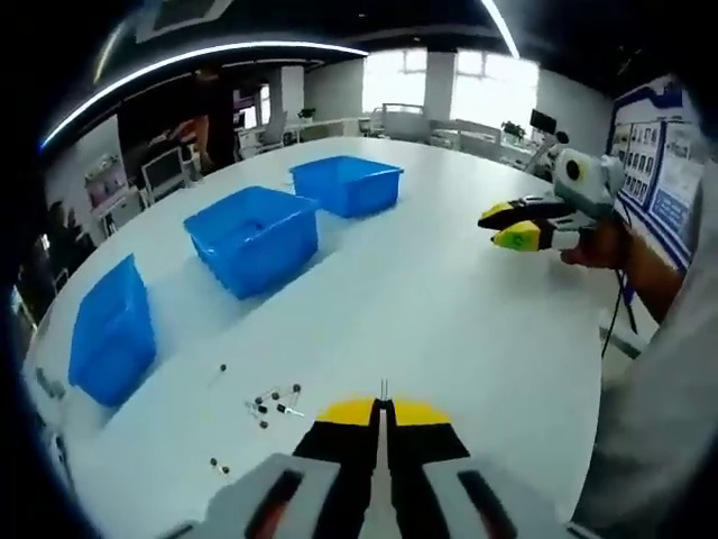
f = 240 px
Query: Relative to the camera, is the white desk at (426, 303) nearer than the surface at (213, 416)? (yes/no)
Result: no
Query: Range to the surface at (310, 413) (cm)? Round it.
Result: 13 cm
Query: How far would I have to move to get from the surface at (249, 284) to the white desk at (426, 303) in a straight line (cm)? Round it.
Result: 16 cm
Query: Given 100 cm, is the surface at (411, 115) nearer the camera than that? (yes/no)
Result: no
